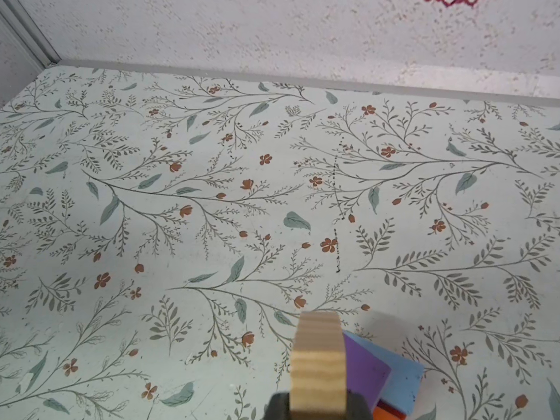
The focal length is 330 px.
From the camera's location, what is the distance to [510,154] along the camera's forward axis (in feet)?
1.098

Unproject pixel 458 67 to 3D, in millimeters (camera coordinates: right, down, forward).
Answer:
(239, -179, 427)

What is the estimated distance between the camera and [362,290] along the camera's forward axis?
0.290 meters

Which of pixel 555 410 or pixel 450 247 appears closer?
pixel 555 410

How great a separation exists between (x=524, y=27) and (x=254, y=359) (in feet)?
1.470

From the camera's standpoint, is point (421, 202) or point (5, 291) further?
point (5, 291)

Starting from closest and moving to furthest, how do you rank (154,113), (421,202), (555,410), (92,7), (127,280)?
(555,410) < (421,202) < (127,280) < (154,113) < (92,7)

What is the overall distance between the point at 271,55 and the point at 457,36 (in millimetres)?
268

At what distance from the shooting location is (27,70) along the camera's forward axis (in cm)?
71.9

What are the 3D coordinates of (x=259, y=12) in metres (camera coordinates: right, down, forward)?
(-0.026, -0.262, 0.488)

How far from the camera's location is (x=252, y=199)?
0.382 metres

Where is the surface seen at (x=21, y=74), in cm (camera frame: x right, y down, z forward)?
(-48.9, -24.1, 71.0)

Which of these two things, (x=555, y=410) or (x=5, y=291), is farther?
(x=5, y=291)

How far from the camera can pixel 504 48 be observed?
1.272 feet

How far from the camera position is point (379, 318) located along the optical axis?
0.273m

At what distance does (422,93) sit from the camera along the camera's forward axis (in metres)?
0.428

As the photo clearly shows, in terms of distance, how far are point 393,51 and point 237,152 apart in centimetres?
24.9

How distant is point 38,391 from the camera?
12.22 inches

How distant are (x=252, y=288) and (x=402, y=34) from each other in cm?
35.8

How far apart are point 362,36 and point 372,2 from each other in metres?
0.043

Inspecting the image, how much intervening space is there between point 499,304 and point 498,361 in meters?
0.045

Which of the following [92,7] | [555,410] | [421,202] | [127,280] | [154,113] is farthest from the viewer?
[92,7]

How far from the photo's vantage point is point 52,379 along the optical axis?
0.314 m
